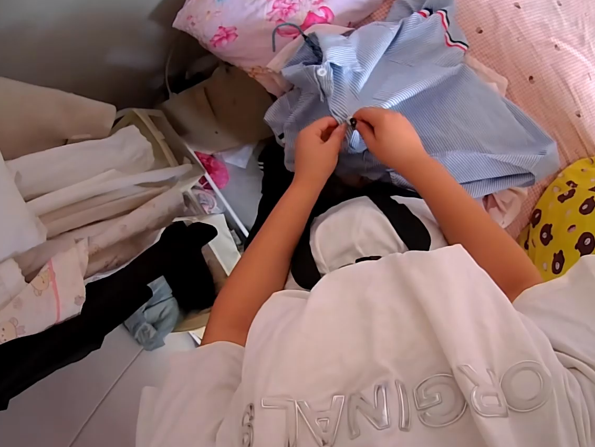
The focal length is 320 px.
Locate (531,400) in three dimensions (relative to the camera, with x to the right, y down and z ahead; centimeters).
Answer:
(12.0, 9.1, 11.6)

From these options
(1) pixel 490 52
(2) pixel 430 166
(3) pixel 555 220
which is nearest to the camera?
(2) pixel 430 166

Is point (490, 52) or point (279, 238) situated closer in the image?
point (279, 238)

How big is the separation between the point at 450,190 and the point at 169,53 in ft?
2.835

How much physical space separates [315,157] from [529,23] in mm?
671

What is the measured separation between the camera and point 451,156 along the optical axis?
485 millimetres

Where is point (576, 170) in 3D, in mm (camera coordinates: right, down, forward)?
(630, -147, 531)

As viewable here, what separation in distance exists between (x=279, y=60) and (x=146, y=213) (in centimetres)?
35.6

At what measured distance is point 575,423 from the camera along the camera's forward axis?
9.1 centimetres

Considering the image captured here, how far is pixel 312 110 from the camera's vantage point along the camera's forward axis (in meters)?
0.529

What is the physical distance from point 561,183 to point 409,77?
1.405 feet

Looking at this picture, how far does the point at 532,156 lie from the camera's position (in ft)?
1.410

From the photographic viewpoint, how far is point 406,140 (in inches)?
14.57

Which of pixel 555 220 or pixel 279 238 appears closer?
pixel 279 238

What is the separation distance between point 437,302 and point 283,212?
238 mm

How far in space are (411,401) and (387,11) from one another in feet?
2.301

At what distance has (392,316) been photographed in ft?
0.649

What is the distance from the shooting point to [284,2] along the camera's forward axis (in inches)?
19.68

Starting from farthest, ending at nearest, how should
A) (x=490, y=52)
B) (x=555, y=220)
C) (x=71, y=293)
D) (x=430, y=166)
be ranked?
(x=490, y=52) > (x=555, y=220) > (x=430, y=166) > (x=71, y=293)

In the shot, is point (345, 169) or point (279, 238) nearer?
point (279, 238)

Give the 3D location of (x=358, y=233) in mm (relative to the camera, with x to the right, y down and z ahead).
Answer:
(67, 11, 350)

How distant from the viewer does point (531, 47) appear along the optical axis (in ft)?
1.734

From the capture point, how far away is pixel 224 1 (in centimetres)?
50.5
